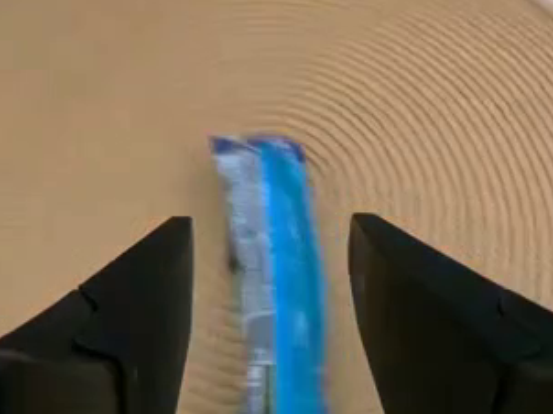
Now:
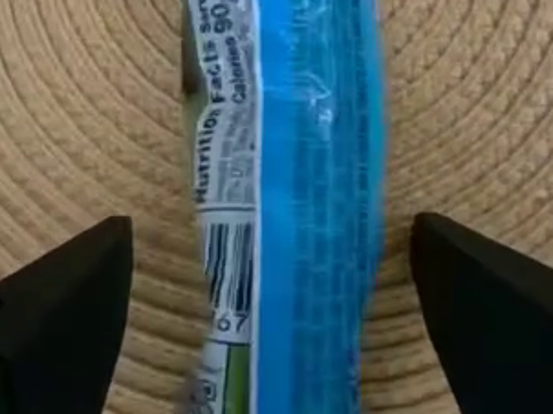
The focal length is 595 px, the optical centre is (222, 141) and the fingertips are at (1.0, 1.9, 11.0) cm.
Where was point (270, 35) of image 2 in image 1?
[274, 235]
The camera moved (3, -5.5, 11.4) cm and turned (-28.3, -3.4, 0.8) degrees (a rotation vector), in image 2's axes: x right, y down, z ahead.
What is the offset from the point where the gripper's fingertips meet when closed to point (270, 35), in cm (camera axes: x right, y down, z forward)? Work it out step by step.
In image 1: (274, 235)
Lens distortion: small
Corrected for the turn = (274, 235) rotated by (28.3, 3.4, -0.8) degrees = (313, -69)
Parallax in y = -69 - 35 = -104 px
Pixels from centre = -69 - 141 = -210 px
Depth = (focal length * move down - pixels from centre * move ahead) / parallax = (595 * (-5.5) - (-210) * 11.4) / (-104) = (-3272.5 - (-2394)) / (-104) = -878.5 / (-104) = 8.4 cm
Right of the camera = (x - centre x) * depth / focal length = (270 - 222) * 8.4 / 595 = 0.7 cm
Down from the camera = (y - centre y) * depth / focal length = (35 - 141) * 8.4 / 595 = -1.5 cm
Offset = (right, down, depth) - fingertips = (0.7, -1.5, 8.4) - (1.0, 1.9, 11.0) = (-0.3, -3.4, -2.6) cm
Between the fingers? no
